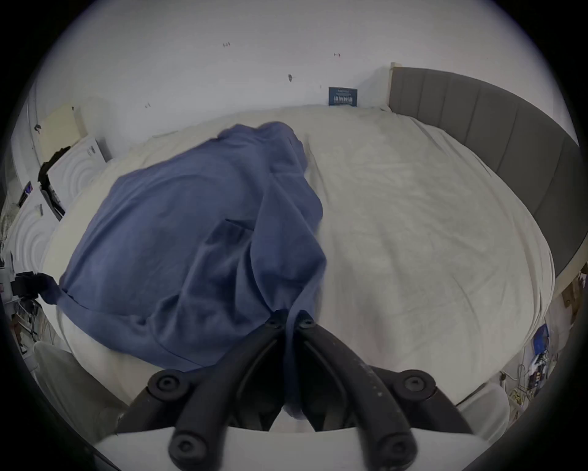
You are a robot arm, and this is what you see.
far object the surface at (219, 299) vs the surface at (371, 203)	The surface at (371, 203).
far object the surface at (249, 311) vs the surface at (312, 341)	The surface at (249, 311).
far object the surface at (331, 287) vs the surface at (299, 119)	The surface at (299, 119).
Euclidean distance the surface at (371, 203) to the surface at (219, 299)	21.3 cm.
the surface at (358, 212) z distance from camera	21.0 cm.
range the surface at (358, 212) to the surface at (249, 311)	16.9 cm.
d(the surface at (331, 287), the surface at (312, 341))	8.8 cm.
